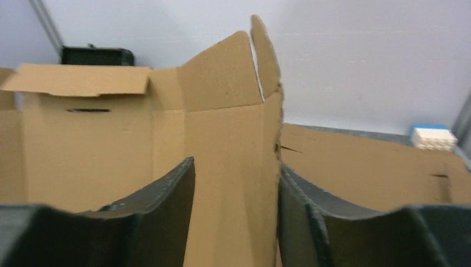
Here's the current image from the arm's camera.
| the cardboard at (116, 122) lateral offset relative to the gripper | left: 15.5 cm |
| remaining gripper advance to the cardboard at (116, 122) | 13.3 cm |
